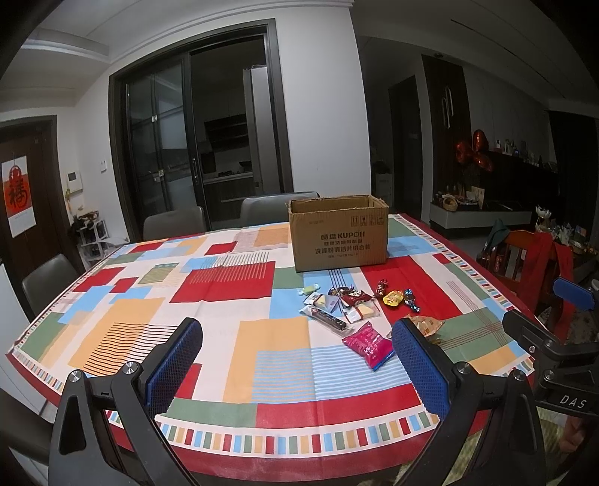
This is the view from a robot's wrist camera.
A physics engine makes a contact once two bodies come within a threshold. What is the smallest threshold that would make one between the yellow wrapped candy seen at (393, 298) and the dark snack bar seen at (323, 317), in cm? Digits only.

10

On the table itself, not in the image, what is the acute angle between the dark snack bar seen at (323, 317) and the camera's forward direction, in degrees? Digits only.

45

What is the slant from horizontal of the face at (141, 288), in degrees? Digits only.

0

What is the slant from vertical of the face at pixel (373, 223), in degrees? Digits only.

1

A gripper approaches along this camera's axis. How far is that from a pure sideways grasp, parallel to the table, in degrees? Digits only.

22

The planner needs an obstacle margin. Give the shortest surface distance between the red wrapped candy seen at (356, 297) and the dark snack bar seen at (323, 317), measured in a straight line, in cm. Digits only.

5

